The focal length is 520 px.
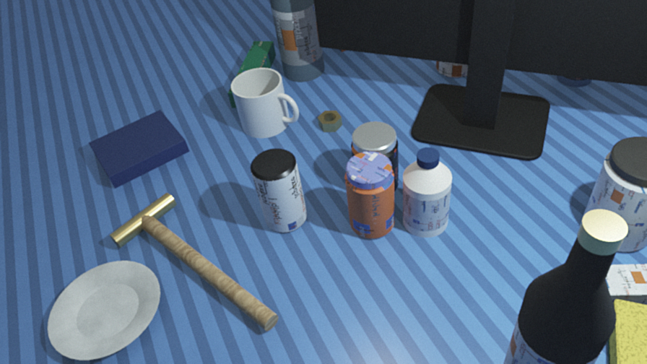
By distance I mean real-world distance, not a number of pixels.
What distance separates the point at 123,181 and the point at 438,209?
1.793 feet

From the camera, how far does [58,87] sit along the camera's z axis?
45.84 inches

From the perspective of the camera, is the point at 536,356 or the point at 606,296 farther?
the point at 536,356

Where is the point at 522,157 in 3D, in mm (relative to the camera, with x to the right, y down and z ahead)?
(323, -40, 844)

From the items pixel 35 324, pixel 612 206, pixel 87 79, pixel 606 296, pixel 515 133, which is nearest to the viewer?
pixel 606 296

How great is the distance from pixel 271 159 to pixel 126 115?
474mm

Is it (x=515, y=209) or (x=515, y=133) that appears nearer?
(x=515, y=209)

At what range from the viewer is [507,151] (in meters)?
0.85

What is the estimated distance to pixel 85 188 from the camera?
3.016 feet

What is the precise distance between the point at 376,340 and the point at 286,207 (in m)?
0.23

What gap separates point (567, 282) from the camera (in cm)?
42.3

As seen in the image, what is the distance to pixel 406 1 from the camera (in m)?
0.82

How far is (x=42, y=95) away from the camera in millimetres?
1149

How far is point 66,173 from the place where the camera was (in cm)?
95.4

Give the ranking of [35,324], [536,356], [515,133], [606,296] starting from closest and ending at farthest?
[606,296] < [536,356] < [35,324] < [515,133]

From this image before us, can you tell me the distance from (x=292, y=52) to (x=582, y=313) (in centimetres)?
75.5

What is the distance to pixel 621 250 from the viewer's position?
702 millimetres

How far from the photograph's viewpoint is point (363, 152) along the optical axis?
2.489 feet

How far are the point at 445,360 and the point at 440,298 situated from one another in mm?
86

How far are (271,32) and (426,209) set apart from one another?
69.8cm

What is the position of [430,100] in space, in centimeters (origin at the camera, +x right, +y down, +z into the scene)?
(19.9, -15.3, 97.2)

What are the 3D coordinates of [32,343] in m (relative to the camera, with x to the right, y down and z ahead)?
(-0.399, 0.221, 0.712)
